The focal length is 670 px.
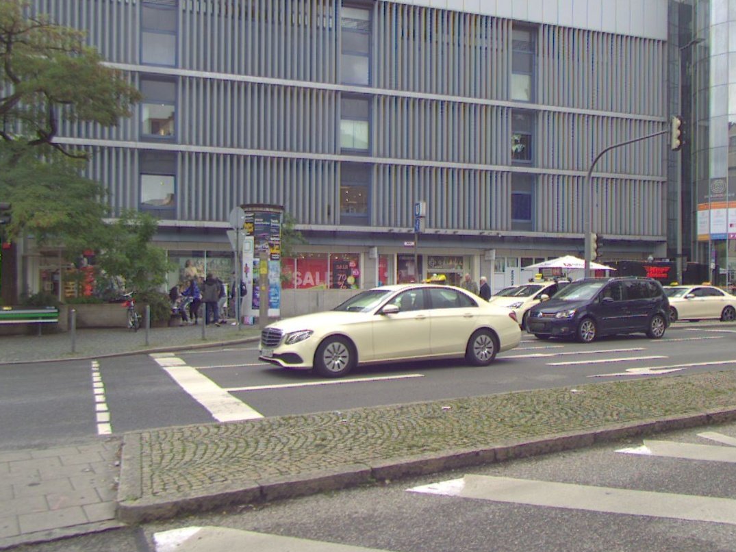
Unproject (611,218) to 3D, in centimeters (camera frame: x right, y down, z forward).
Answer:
(1654, -373, 4556)

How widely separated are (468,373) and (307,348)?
8.61ft

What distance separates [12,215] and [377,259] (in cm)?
2832

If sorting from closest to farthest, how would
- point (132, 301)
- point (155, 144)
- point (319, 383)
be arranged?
point (319, 383) < point (132, 301) < point (155, 144)

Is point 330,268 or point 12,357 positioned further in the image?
point 330,268

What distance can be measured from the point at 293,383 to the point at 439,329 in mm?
3141

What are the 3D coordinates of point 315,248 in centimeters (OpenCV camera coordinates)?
(-321, -163, 4097)

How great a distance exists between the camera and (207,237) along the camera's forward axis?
37.9m

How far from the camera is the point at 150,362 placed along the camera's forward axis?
12311 mm

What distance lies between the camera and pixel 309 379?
9986 millimetres

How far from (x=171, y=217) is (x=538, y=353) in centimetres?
2744

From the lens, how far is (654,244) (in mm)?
47115

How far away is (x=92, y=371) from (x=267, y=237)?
1324cm

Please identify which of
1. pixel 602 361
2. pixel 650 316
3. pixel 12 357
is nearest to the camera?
pixel 602 361

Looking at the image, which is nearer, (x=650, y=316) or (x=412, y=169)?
(x=650, y=316)

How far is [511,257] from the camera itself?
4524 cm

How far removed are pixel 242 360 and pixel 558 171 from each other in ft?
119

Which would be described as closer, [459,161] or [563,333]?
[563,333]

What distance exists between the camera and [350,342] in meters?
10.8

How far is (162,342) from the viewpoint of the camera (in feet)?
51.0

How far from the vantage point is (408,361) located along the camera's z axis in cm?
1182

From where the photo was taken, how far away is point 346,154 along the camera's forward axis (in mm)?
39527

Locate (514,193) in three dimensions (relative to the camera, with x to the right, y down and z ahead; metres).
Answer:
(9.57, -5.20, 43.96)
